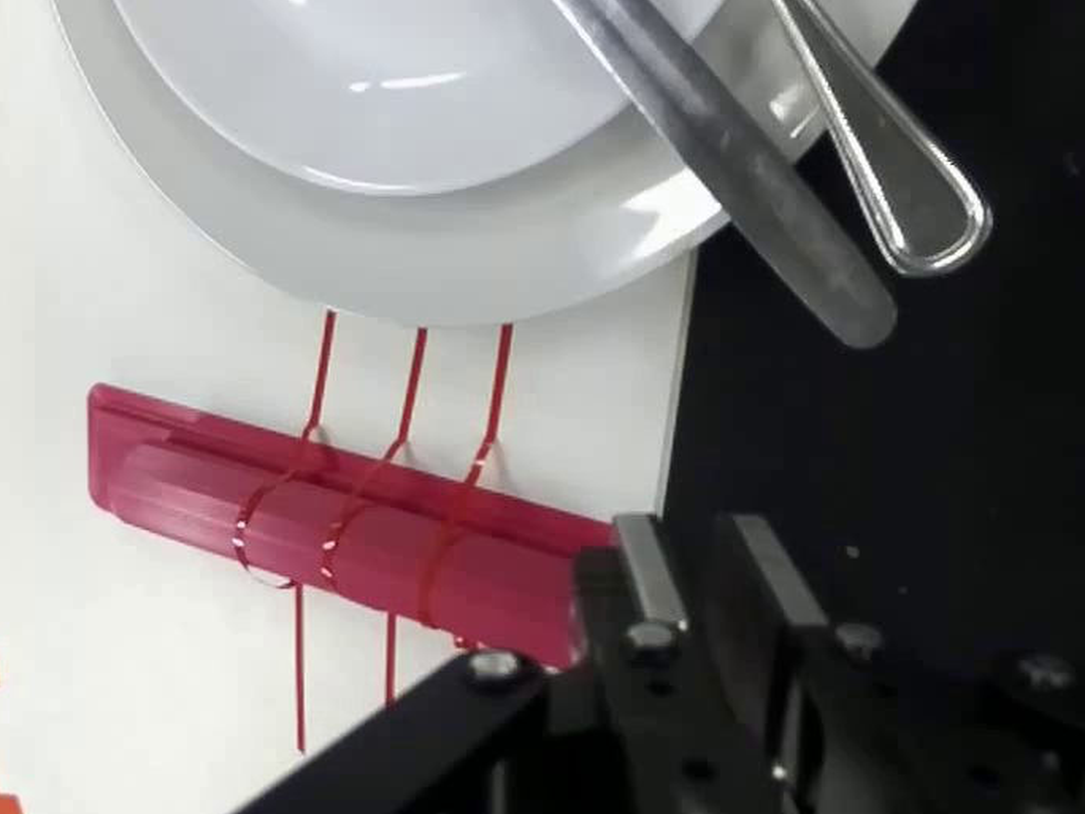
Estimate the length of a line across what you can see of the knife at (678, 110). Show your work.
Physical size ≈ 1.5 cm
Opposite edges: (655, 130), (718, 77)
Size in the image = sqrt((718 - 655)^2 + (130 - 77)^2) = 82 px
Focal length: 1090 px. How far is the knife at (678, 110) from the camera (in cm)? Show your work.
Depth = focal length * physical size / size in the image = 1090 * 1.5 / 82 = 19.9 cm
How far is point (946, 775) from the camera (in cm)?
9.6
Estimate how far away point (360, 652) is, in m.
0.325
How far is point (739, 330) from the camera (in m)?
0.247
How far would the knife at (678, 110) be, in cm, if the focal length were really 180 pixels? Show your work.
Depth = focal length * physical size / size in the image = 180 * 1.5 / 82 = 3.3 cm
